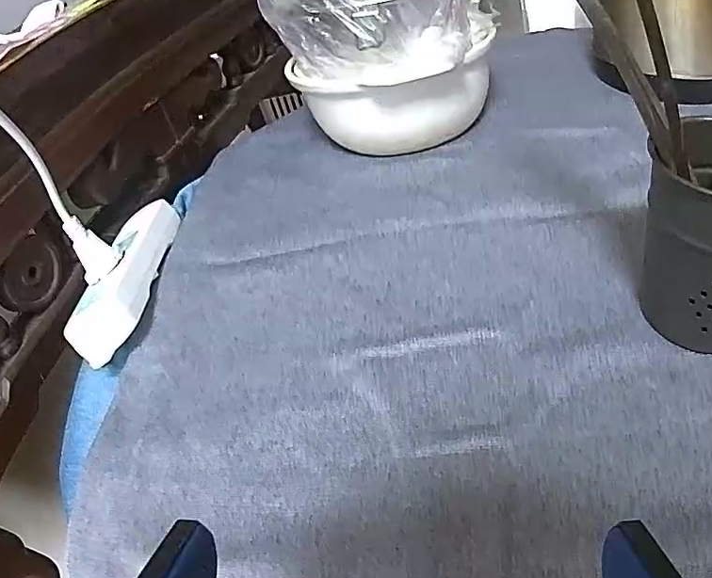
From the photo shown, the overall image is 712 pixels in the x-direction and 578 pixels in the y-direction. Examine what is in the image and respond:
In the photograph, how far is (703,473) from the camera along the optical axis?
0.22m

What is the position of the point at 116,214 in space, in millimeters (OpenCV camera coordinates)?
(-216, -72, 491)

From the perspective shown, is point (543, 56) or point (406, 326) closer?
point (406, 326)

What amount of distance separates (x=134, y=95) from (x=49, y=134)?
0.11 metres

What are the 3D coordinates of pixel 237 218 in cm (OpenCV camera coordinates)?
(-9.7, -5.9, 47.0)

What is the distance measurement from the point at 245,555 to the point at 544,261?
0.24 m

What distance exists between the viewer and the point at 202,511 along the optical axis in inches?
10.75

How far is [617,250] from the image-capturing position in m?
0.34

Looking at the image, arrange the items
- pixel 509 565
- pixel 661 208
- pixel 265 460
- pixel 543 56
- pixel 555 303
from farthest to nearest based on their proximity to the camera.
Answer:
pixel 543 56, pixel 555 303, pixel 265 460, pixel 661 208, pixel 509 565

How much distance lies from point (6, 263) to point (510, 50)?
0.57 meters

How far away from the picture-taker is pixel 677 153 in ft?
0.78

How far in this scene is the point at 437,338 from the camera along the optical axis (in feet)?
1.05

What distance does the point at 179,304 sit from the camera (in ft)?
1.31

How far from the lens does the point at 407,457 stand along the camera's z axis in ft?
0.88

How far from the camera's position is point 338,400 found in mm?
306

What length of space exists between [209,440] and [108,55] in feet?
1.17

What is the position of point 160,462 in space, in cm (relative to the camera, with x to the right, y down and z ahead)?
(-11.2, 9.4, 30.3)

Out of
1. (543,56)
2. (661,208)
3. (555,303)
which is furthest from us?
(543,56)

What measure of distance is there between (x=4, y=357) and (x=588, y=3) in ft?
1.42

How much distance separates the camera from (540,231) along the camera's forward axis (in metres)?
0.37

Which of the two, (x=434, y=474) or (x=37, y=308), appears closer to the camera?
(x=434, y=474)

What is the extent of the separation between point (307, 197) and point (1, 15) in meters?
1.47

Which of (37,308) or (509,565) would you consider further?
(37,308)
